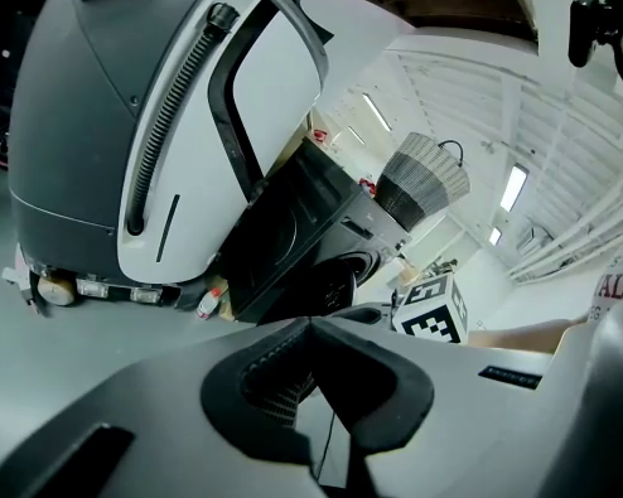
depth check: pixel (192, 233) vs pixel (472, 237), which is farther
Pixel (472, 237)

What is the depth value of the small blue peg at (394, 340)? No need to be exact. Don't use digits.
No small blue peg in this image

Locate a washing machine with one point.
(305, 238)

